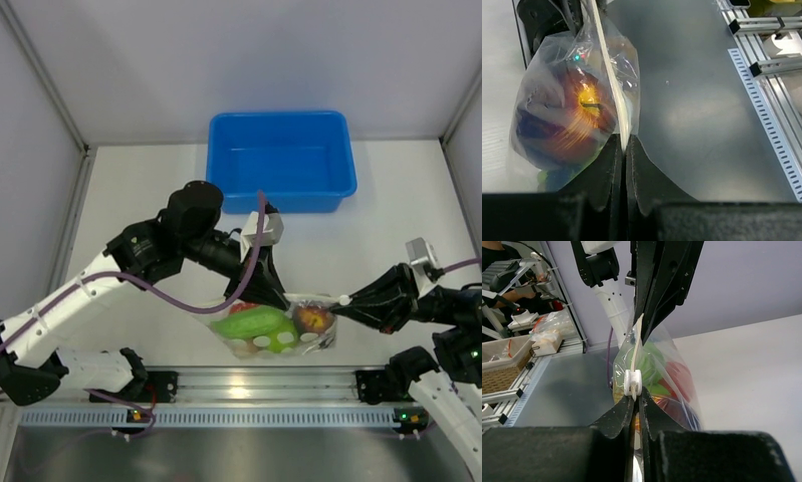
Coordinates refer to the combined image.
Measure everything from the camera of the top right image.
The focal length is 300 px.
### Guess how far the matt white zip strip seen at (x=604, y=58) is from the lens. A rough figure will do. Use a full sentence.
In camera coordinates, the matt white zip strip seen at (x=604, y=58) has a depth of 153 mm.

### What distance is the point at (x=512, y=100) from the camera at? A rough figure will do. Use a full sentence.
The range from the camera to the point at (x=512, y=100) is 487 mm.

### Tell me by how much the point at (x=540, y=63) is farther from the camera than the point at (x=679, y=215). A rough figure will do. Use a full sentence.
Along the optical axis, the point at (x=540, y=63) is offset behind the point at (x=679, y=215) by 165 mm.

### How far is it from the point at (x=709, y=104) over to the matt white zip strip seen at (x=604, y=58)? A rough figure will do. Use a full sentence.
As the crow flies, the point at (x=709, y=104) to the matt white zip strip seen at (x=604, y=58) is 525 mm.

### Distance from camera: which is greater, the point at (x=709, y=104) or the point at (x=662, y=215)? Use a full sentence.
Ranking the point at (x=709, y=104) and the point at (x=662, y=215) by depth, the farther comes out as the point at (x=709, y=104).

